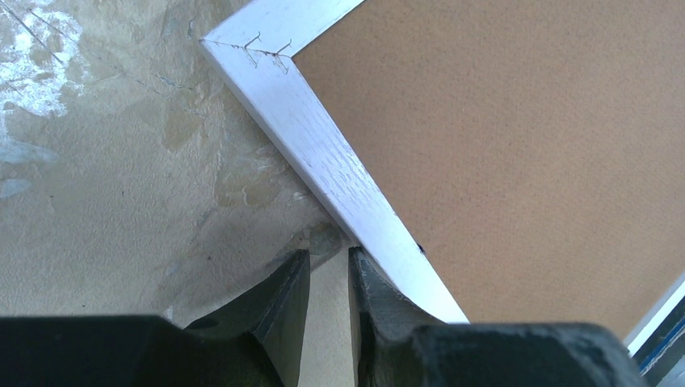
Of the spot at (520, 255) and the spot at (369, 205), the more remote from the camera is the spot at (520, 255).
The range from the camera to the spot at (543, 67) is 15.9 centimetres.
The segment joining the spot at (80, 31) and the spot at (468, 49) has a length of 13.5 centimetres.
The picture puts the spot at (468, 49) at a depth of 14.2 centimetres.
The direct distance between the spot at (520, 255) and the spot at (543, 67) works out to 9.6 centimetres.
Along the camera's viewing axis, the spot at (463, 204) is 16.3 centimetres out.
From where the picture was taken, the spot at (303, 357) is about 16.7 centimetres away.
